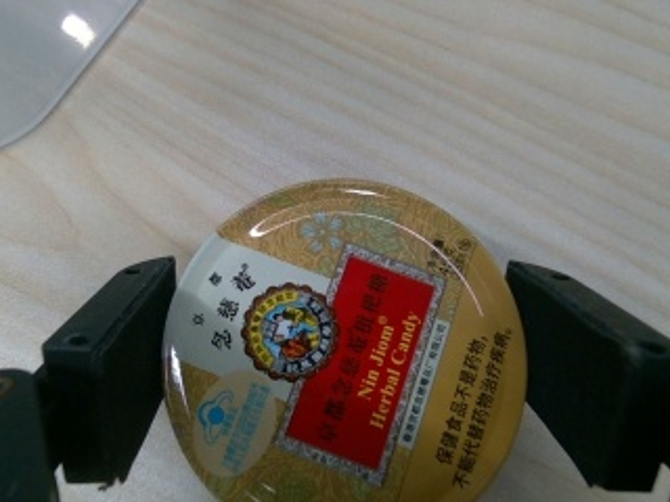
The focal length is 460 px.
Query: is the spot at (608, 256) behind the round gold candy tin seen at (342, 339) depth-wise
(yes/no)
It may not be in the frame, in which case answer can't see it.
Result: yes
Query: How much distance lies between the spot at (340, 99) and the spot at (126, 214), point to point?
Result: 6.3 centimeters
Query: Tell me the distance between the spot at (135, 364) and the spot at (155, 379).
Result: 1.0 centimeters
